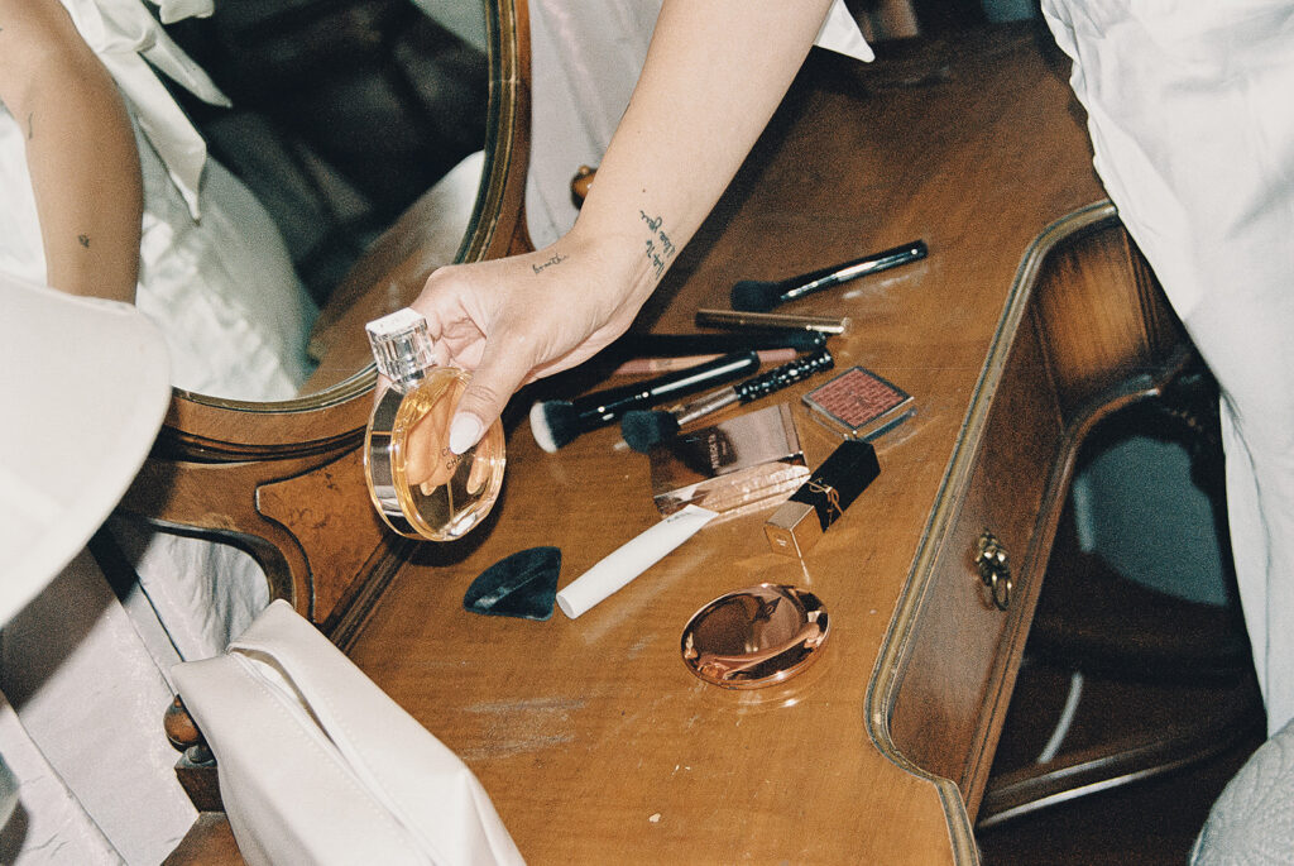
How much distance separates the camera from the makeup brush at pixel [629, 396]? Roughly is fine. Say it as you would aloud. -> Eighty-five centimetres.
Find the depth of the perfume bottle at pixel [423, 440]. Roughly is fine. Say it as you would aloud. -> Sixty-seven centimetres.
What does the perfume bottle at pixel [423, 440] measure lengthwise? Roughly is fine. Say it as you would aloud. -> Ten centimetres.
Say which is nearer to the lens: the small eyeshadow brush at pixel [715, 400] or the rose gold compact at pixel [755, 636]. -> The rose gold compact.
